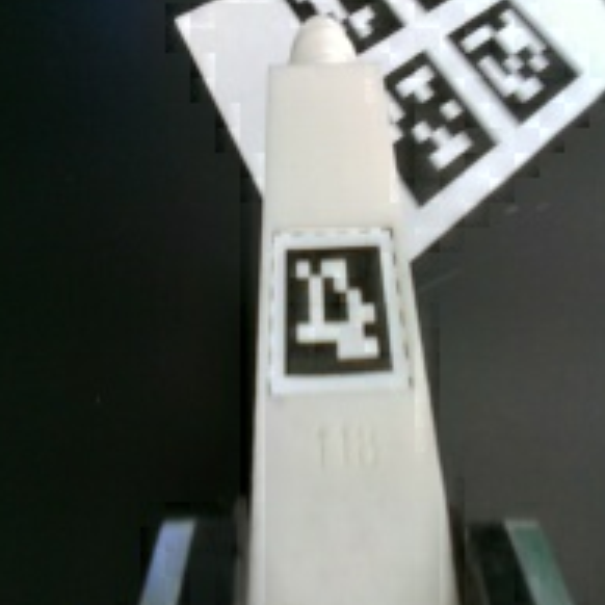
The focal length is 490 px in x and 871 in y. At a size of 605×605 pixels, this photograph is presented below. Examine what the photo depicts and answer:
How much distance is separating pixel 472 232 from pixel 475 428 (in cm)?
5.1

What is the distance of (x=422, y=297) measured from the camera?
0.572ft

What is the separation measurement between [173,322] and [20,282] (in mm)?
52

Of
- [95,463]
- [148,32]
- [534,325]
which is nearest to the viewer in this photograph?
[95,463]

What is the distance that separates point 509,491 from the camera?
147 millimetres

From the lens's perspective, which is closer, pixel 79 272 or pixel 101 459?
pixel 101 459

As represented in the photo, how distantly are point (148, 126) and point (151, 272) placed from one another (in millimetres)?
47

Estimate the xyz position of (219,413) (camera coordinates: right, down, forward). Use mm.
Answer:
(-25, 19, 153)

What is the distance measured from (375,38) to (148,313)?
133 mm

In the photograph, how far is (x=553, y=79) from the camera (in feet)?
0.754

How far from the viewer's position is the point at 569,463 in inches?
5.97

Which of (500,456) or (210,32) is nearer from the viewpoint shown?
(500,456)

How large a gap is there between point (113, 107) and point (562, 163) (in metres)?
0.189

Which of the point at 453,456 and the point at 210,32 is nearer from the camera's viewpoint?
the point at 453,456

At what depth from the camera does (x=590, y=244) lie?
7.43 inches

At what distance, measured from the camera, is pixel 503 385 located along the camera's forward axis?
0.162 meters

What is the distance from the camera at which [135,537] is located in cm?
13.8

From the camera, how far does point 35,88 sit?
0.689 feet

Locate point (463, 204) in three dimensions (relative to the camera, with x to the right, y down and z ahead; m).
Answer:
(0.064, -0.022, 0.194)

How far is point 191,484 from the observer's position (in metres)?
0.144

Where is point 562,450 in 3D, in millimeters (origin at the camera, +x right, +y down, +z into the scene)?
(82, 26, 153)

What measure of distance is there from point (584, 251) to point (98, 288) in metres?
0.179

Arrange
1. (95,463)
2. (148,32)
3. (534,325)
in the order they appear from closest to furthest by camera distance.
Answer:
(95,463), (534,325), (148,32)
